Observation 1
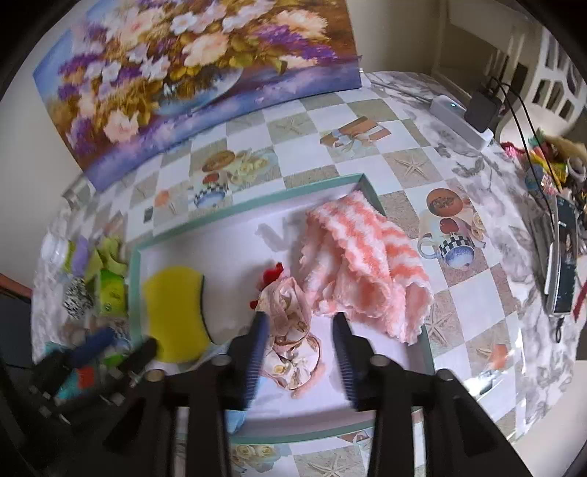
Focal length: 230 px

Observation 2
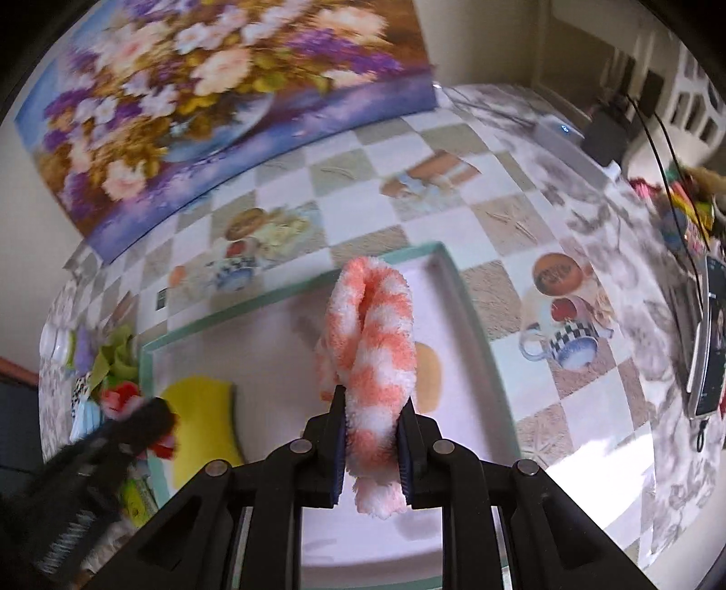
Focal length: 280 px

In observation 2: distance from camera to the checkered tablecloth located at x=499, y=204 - 22.4 centimetres.
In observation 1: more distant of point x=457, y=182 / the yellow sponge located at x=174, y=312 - Point x=457, y=182.
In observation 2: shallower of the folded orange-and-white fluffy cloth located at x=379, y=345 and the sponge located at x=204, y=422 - The folded orange-and-white fluffy cloth.
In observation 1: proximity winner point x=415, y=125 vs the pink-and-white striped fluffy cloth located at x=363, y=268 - The pink-and-white striped fluffy cloth located at x=363, y=268.
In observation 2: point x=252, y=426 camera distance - 19.7 centimetres.
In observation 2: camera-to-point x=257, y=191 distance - 28.4 centimetres.
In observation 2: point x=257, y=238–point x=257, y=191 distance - 7.5 centimetres.
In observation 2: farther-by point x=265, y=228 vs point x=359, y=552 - 10.8 centimetres.
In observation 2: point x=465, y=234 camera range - 22.0 centimetres.
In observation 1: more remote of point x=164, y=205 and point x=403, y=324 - Point x=164, y=205.
